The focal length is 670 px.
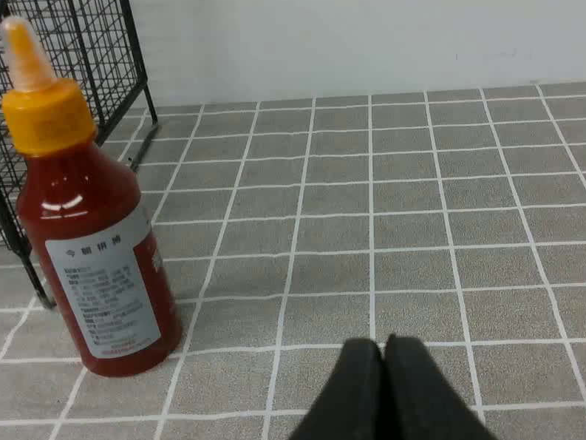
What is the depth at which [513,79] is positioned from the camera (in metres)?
0.565

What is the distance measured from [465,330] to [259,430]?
0.118 metres

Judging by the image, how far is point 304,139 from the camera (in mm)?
525

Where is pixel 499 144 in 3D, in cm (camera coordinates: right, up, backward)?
(15.5, 5.7, -49.3)

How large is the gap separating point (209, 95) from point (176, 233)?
19.3 centimetres

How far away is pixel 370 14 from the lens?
537 mm

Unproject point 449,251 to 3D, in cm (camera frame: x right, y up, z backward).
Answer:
(9.5, -1.9, -39.9)

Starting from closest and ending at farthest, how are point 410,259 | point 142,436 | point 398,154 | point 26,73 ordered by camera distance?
point 26,73 < point 142,436 < point 410,259 < point 398,154

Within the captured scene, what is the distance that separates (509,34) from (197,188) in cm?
28.5

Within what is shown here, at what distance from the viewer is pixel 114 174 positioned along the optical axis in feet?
0.983

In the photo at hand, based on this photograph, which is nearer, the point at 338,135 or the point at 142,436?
the point at 142,436

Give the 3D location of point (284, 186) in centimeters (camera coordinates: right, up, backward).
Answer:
(-0.6, 2.3, -47.3)

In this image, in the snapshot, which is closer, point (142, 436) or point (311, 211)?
point (142, 436)

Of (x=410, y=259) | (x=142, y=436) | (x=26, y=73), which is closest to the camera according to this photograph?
(x=26, y=73)

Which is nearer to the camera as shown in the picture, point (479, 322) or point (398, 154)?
point (479, 322)

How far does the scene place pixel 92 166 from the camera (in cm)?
29.2

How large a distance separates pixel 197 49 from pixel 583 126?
12.51 inches

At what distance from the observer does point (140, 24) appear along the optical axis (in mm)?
554

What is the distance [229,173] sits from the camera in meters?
0.495

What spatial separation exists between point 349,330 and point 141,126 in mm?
296

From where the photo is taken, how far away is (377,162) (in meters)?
0.489

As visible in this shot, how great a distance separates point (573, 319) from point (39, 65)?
0.929 ft

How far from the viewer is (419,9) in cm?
53.2
